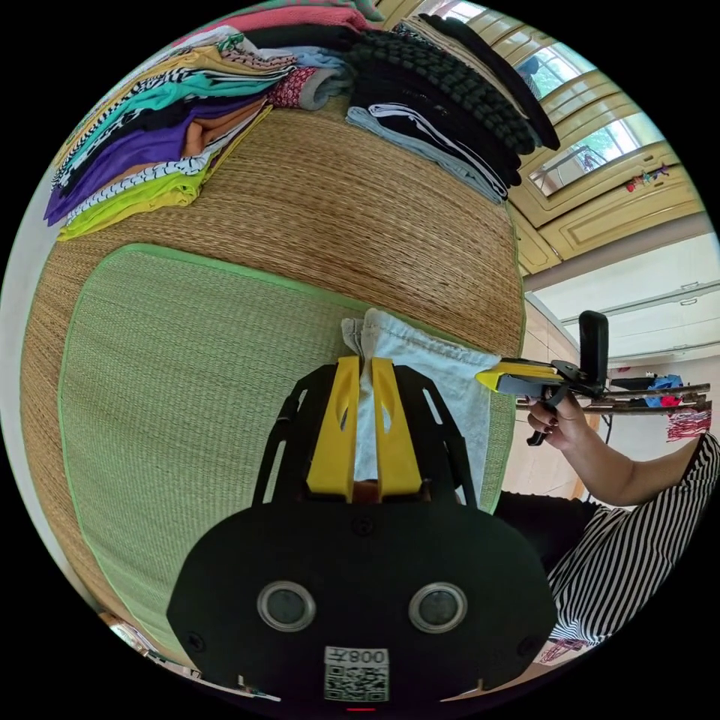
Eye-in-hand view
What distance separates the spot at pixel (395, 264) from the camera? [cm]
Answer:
33 centimeters
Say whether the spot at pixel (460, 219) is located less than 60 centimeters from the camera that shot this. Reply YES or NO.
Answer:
YES
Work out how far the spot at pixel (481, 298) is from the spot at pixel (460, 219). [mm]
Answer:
208 millimeters
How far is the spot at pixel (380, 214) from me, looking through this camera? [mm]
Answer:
328 millimeters
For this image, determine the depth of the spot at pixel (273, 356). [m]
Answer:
0.26 meters
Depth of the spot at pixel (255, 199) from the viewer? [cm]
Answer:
26 centimeters
